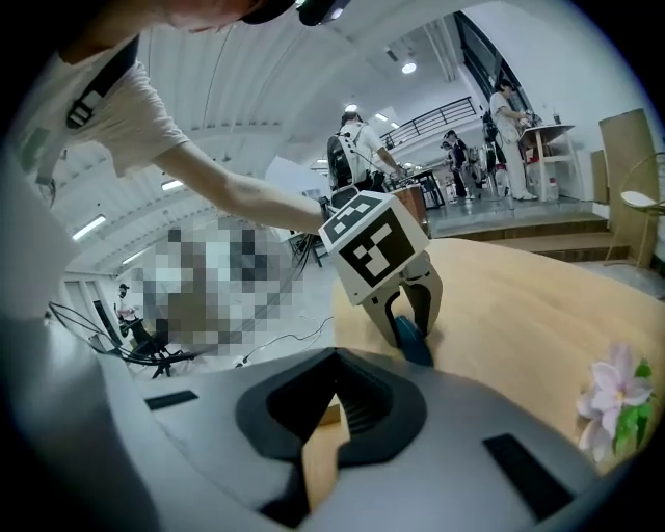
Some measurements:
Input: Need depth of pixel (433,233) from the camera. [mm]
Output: 1628mm
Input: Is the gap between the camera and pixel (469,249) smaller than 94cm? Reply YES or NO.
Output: YES
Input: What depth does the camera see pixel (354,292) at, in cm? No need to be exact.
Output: 14cm
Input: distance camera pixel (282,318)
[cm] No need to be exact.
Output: 156cm
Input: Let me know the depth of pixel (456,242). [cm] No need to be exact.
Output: 47cm
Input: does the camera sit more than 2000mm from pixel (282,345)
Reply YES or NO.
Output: NO
